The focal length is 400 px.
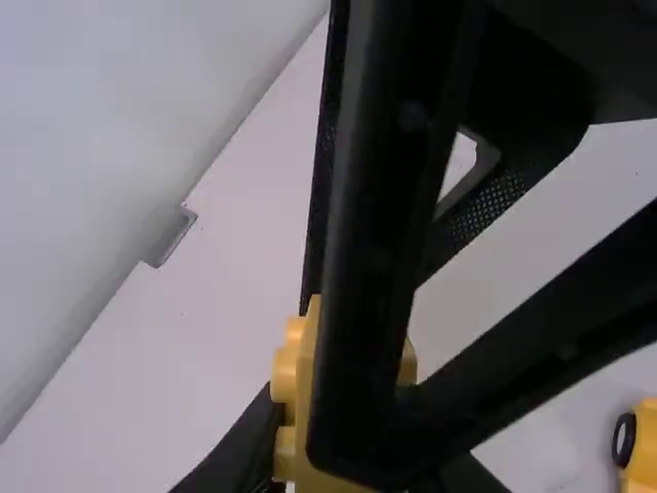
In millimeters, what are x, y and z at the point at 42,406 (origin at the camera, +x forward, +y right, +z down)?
(351, -261, 138)

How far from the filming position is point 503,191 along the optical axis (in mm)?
97

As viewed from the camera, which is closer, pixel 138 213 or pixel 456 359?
pixel 456 359

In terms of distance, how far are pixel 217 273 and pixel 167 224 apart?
0.382 ft

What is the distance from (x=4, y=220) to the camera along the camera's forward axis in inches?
12.26

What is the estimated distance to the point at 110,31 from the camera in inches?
12.77

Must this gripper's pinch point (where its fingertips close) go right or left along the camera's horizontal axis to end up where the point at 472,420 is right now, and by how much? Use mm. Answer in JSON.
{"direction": "right", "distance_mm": 16}

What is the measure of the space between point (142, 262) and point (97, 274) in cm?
4.3

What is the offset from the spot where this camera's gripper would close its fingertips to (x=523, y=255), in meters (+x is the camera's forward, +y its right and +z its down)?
(0.179, 0.127, -0.031)

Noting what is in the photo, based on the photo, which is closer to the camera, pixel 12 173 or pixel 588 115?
pixel 588 115

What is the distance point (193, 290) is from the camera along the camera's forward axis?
1.163 ft

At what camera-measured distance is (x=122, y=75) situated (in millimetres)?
343

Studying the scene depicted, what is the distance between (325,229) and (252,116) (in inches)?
15.44

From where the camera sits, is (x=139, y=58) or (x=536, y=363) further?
(x=139, y=58)

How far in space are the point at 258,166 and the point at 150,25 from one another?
15.1 cm

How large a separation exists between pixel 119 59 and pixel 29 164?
4.48 inches

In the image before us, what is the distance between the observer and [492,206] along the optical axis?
0.097 m

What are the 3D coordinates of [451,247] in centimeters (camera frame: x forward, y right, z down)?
(9.8, 2.8, -0.1)

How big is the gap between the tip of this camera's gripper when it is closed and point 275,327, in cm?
22.2

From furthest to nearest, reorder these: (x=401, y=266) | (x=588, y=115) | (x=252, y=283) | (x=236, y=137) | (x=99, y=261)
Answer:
(x=236, y=137) > (x=99, y=261) > (x=252, y=283) > (x=588, y=115) > (x=401, y=266)

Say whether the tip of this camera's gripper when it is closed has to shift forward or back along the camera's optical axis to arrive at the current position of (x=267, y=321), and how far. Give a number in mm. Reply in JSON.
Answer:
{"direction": "forward", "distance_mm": 220}

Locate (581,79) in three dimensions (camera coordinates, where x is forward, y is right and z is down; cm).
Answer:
(8.2, 5.0, -3.5)

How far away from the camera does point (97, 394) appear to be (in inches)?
13.23

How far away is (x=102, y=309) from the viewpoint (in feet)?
1.322

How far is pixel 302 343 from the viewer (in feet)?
0.245

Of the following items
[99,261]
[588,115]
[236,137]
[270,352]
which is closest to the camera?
[588,115]

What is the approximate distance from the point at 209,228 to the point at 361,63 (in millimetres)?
369
